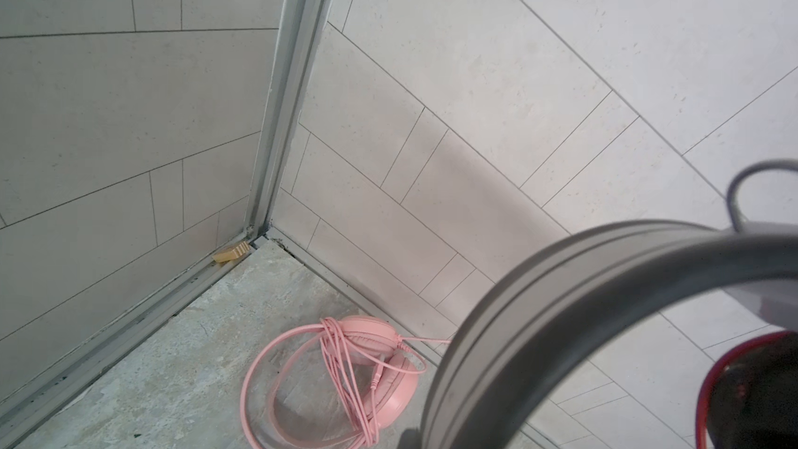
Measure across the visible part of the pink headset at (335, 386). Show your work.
Actual size ≈ 20.6 cm
Endpoints: (269, 343), (391, 423)
Apparent size = √((391 − 269)² + (423 − 343)²) = 146 px
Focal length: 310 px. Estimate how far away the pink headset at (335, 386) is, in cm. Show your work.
Distance from the camera = focal length × actual size ÷ apparent size = 310 × 20.6 ÷ 146 = 43.7 cm
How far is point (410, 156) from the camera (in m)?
0.42
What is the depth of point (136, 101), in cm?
27.2
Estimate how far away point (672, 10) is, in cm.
26.7
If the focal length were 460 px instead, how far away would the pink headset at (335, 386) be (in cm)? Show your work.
Distance from the camera = focal length × actual size ÷ apparent size = 460 × 20.6 ÷ 146 = 64.9 cm
